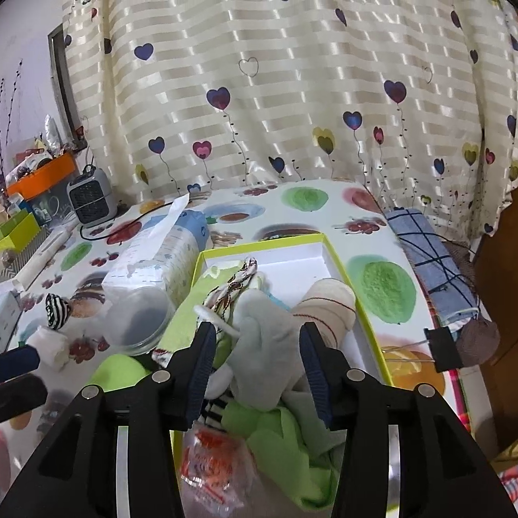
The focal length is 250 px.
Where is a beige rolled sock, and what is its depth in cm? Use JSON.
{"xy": [331, 305], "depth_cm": 18.1}
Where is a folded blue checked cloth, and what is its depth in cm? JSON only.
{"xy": [428, 262], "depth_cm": 49.0}
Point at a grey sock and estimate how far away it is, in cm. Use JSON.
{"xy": [261, 354], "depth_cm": 12.8}
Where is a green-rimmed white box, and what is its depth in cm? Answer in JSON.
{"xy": [332, 257], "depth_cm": 25.5}
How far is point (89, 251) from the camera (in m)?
0.424
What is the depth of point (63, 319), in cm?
27.1
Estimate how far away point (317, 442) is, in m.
0.106
